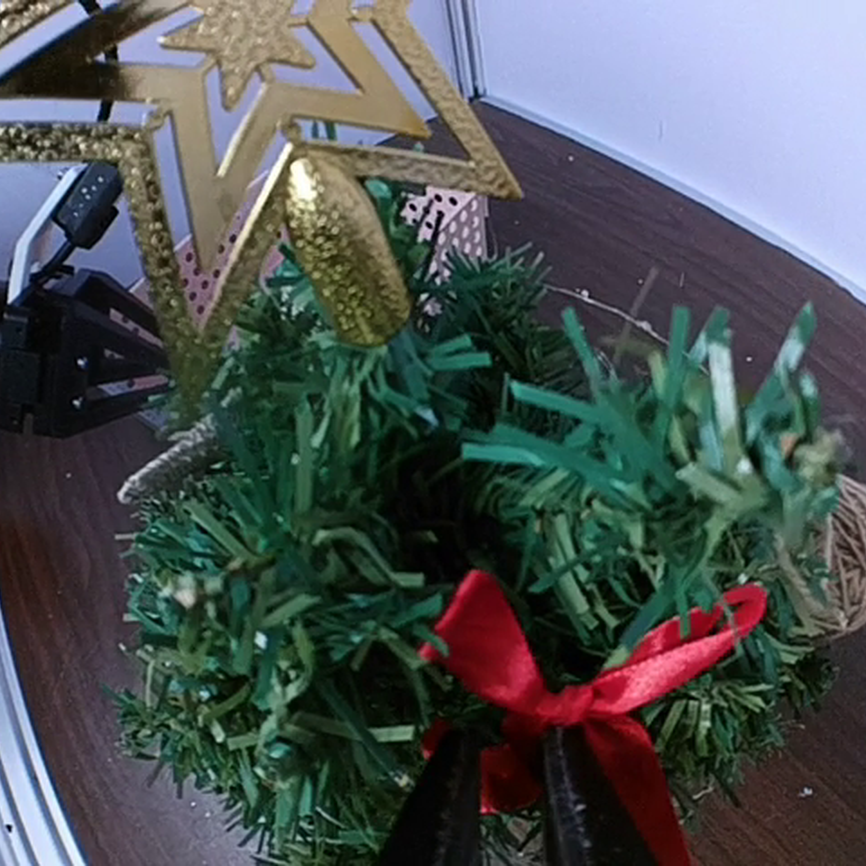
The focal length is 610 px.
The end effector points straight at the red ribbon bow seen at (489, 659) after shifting 0.00 metres to the left and 0.03 metres up.
